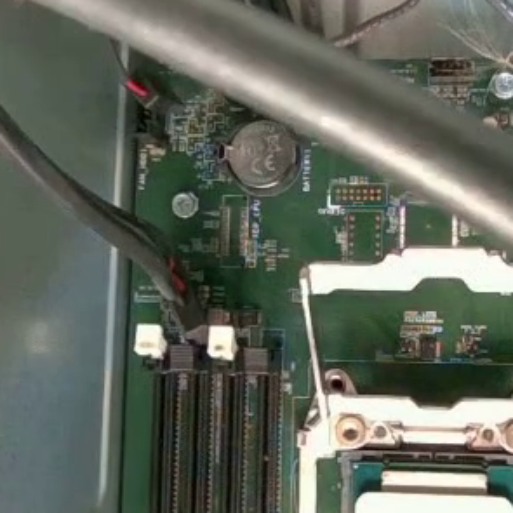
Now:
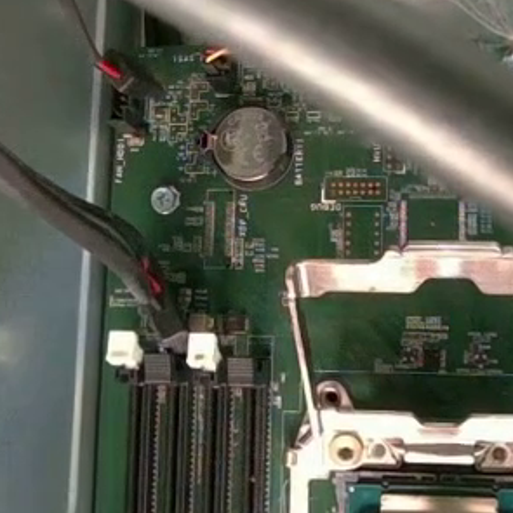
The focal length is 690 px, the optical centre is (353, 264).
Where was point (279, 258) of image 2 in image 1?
[289, 258]
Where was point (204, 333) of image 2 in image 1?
[222, 326]
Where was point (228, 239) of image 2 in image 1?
[243, 240]
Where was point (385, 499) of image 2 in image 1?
[386, 475]
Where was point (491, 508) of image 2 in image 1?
[481, 483]
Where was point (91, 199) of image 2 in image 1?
[119, 205]
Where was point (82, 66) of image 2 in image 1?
[110, 84]
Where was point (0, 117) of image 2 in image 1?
[43, 134]
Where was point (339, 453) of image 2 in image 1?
[345, 434]
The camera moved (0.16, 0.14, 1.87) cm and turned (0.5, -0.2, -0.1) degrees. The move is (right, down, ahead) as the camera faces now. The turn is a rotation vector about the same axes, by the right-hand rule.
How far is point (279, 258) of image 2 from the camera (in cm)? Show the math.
In image 1: (289, 258)
Lens distortion: small
Corrected for the turn = (289, 258) rotated by (-0.5, 0.2, 0.1) degrees = (291, 264)
Parallax in x = 291 - 279 = 12 px
Pixels from centre = 291 - 353 = -62 px
Depth = (focal length * move right - pixels from centre * move ahead) / parallax = (690 * 0.16 - (-62) * 1.87) / 12 = (110.4 - (-115.94)) / 12 = 226.34 / 12 = 18.9 cm
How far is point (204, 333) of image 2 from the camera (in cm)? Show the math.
In image 1: (222, 326)
Lens distortion: small
Corrected for the turn = (222, 326) rotated by (-0.5, 0.2, 0.1) degrees = (224, 332)
Parallax in x = 224 - 204 = 20 px
Pixels from centre = 224 - 353 = -129 px
Depth = (focal length * move right - pixels from centre * move ahead) / parallax = (690 * 0.16 - (-129) * 1.87) / 20 = (110.4 - (-241.23)) / 20 = 351.63 / 20 = 17.6 cm
